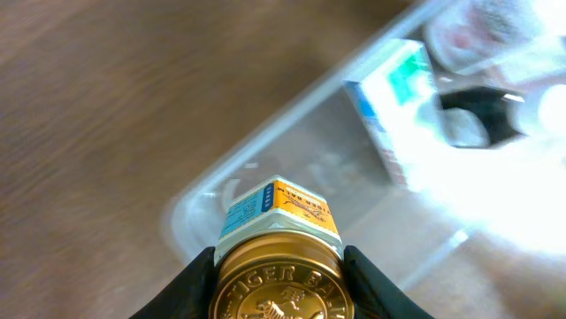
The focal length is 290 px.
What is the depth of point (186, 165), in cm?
26.5
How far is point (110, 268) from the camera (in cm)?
26.0
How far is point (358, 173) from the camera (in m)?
0.279
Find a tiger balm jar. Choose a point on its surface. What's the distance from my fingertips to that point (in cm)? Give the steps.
Where the fingertips would meet: pixel (281, 262), depth: about 9.5 cm
Tiger balm jar: pixel (278, 253), depth: about 7.6 cm
Ahead = object depth - fingertip depth = 7.6 - 9.5 = -1.9 cm
Right of the fingertips: about -0.1 cm
Down from the fingertips: about -0.9 cm
Total distance = sqrt(ahead^2 + right^2 + down^2) = sqrt((-1.9)^2 + (-0.1)^2 + (-0.9)^2) = 2.1 cm
